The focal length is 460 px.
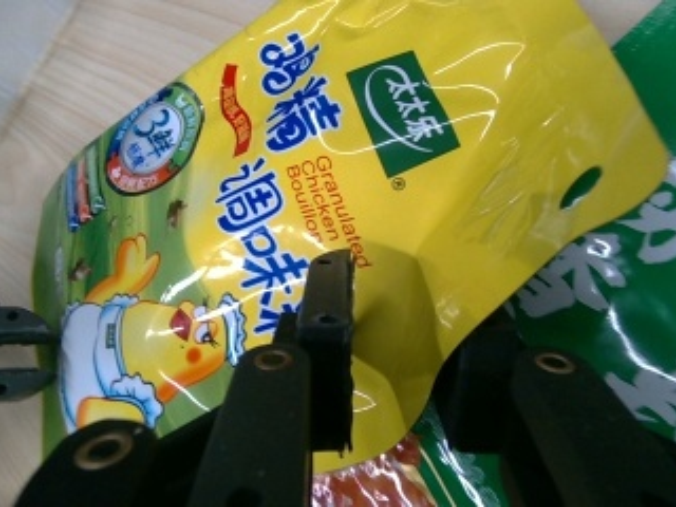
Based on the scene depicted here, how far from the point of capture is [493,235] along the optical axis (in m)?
0.08

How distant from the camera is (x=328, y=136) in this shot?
4.03 inches

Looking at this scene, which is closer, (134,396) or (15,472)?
(134,396)

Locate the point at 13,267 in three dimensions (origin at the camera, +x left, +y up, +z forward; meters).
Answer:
(0.150, -0.006, 0.212)

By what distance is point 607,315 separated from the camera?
0.09m

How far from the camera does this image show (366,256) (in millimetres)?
92

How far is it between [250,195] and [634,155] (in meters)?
0.08

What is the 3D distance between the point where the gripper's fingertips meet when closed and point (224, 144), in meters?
0.06

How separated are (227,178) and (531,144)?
0.232 feet

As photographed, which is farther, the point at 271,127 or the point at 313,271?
the point at 271,127

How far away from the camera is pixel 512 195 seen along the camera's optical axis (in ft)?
0.27

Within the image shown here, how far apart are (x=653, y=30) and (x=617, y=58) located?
18 millimetres

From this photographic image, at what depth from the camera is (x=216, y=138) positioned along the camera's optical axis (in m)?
0.13

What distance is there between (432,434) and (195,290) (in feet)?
0.20

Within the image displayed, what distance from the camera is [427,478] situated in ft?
0.32

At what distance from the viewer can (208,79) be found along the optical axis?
137mm

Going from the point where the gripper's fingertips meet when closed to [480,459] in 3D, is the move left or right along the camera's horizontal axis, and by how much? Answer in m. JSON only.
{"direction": "right", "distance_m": 0.019}

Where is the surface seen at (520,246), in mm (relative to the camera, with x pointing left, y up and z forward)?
(-32, 1, 81)

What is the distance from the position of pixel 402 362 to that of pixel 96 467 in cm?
5.2

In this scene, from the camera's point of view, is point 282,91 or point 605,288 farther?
point 282,91

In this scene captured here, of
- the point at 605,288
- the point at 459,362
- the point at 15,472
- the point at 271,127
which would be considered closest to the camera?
the point at 459,362

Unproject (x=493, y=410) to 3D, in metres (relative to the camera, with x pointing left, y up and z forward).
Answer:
(-0.024, -0.024, 0.071)

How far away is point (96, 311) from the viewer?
141 mm

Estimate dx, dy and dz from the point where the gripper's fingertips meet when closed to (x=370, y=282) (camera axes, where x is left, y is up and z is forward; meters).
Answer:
(0.003, 0.001, -0.022)

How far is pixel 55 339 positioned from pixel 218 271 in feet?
0.26

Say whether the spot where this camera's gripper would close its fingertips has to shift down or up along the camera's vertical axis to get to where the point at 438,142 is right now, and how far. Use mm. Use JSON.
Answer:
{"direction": "up", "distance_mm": 29}

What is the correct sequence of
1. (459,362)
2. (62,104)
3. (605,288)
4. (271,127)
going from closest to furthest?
(459,362) → (605,288) → (271,127) → (62,104)
